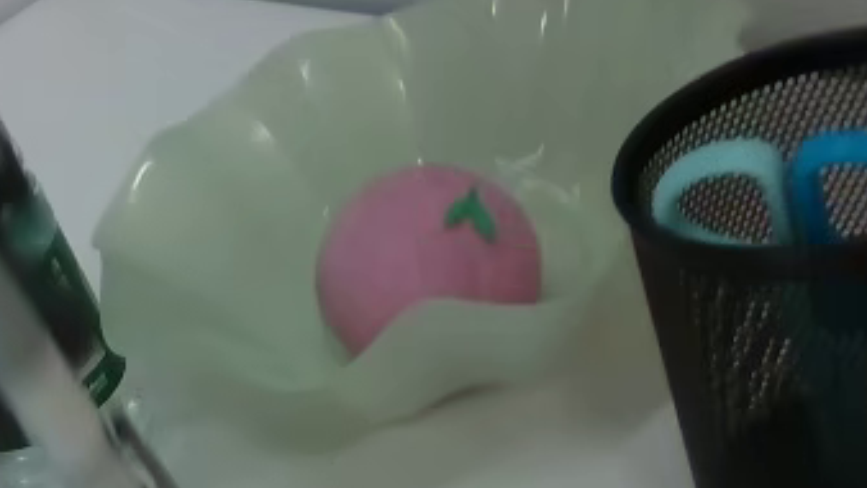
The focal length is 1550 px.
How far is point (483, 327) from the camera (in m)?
0.41
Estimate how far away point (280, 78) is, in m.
0.56
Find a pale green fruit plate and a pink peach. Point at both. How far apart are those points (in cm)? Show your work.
Pale green fruit plate: at (234, 219), depth: about 54.2 cm
Pink peach: at (427, 265), depth: about 43.9 cm
Difference across the image: about 6.1 cm
Depth difference = 54.2 - 43.9 = 10.3 cm
Distance = sqrt(difference across the image^2 + depth difference^2) = sqrt(6.1^2 + 10.3^2) = 12.0 cm
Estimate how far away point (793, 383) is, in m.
0.32
